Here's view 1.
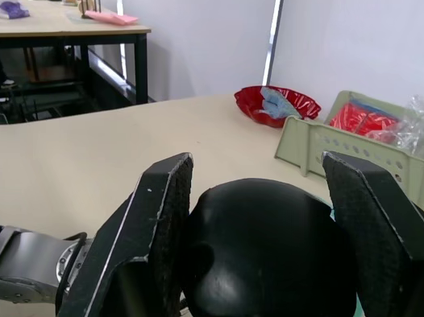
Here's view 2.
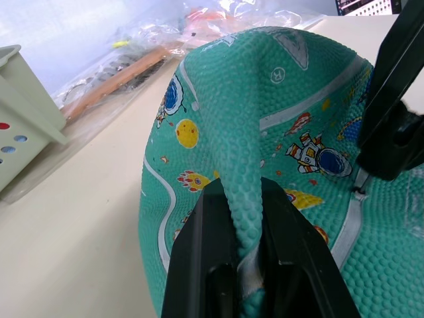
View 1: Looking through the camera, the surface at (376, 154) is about 51.9 centimeters away.
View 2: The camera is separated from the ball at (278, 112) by 10.5 centimeters.
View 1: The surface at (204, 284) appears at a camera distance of 7.0 centimeters.
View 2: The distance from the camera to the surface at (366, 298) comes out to 7.4 centimeters.
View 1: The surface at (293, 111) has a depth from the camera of 77.6 centimeters.
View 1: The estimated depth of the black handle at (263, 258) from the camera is 6.8 centimeters.
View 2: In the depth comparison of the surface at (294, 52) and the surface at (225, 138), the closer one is the surface at (225, 138).
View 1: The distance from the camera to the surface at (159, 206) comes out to 6.7 centimeters.
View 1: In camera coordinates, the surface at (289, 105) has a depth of 82.2 centimeters.
